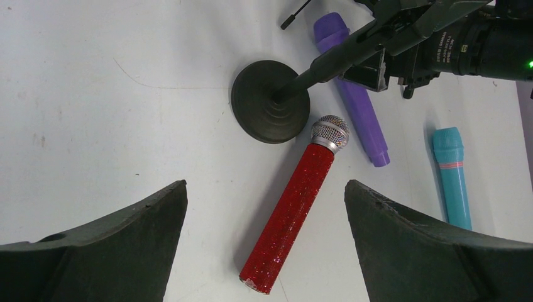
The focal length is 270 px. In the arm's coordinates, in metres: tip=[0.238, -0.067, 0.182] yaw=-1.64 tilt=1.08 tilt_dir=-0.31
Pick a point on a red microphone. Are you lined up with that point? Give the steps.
Red microphone: at (295, 204)
Going straight down, the gripper lands at: (202, 189)
Offset right in the image ~ 0.103 m
Offset up in the image ~ -0.017 m
Image right, in the arm's axes = (cos(yaw), sin(yaw)) = (cos(-1.64), sin(-1.64)) = (-0.069, -0.998)
Image up, in the arm's axes = (-sin(yaw), cos(yaw)) = (0.998, -0.069)
Move = offset right * image right + offset up * image up = 0.103 * (-0.069, -0.998) + (-0.017) * (0.998, -0.069) = (-0.024, -0.102) m
Goal = tip + move = (0.238, -0.067) + (-0.024, -0.102) = (0.214, -0.169) m
Length of the move = sqrt((-0.024)**2 + (-0.102)**2) = 0.105 m
Lined up (within 0.02 m)? 0.105 >= 0.02, so no
